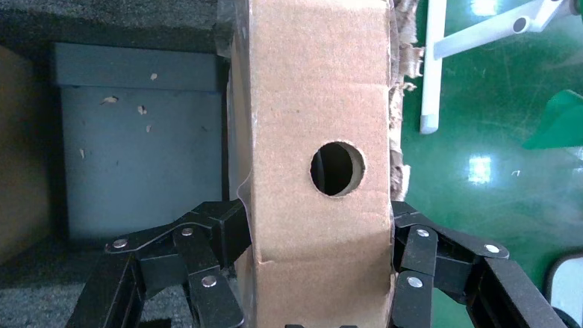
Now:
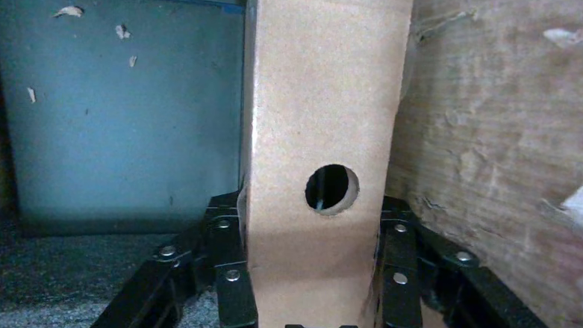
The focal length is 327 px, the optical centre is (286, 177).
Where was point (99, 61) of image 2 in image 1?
[126, 130]
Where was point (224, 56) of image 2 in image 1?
[209, 122]
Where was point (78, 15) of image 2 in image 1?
[114, 102]
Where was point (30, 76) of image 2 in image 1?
[82, 141]
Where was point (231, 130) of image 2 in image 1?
[216, 171]
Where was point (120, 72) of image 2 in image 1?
[140, 135]
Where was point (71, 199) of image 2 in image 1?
[104, 223]
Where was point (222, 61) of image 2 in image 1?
[208, 125]
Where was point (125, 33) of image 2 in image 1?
[144, 111]
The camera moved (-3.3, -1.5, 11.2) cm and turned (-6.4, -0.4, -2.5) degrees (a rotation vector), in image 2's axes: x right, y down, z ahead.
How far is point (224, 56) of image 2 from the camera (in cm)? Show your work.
Match in image 1: (209, 122)
Lens distortion: small
Corrected for the turn = (209, 122) rotated by (6.4, 0.4, 2.5) degrees = (213, 80)
Parallax in y = 80 - 56 = 24 px
Pixels from centre = 80 - 177 = -97 px
Depth = (focal length * move down - pixels from centre * move ahead) / parallax = (327 * (-1.5) - (-97) * 11.2) / 24 = (-490.5 - (-1086.4)) / 24 = 595.9 / 24 = 24.8 cm
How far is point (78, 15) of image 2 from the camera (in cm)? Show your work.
Match in image 1: (114, 102)
Lens distortion: small
Corrected for the turn = (114, 102) rotated by (6.4, 0.4, 2.5) degrees = (115, 55)
Parallax in y = 55 - 15 = 40 px
Pixels from centre = 55 - 177 = -122 px
Depth = (focal length * move down - pixels from centre * move ahead) / parallax = (327 * (-1.5) - (-122) * 11.2) / 40 = (-490.5 - (-1366.4)) / 40 = 875.9 / 40 = 21.9 cm
